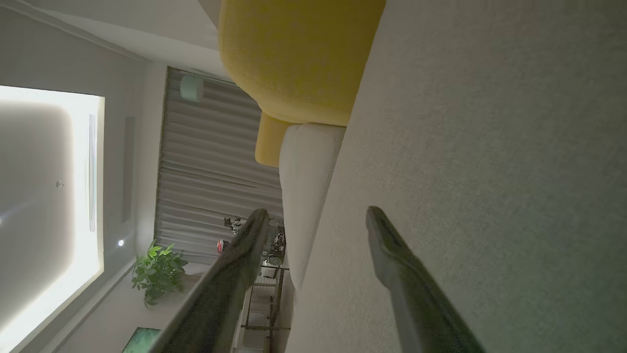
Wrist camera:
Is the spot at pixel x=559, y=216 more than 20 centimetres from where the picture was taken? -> No.
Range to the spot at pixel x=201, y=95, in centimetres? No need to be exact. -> 303 centimetres.
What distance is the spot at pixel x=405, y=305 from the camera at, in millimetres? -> Roughly 67 millimetres.
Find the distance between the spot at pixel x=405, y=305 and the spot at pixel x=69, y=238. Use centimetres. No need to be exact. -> roughly 377 centimetres
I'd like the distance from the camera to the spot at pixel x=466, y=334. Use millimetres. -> 57 millimetres or so.
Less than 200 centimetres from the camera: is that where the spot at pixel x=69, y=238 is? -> No.
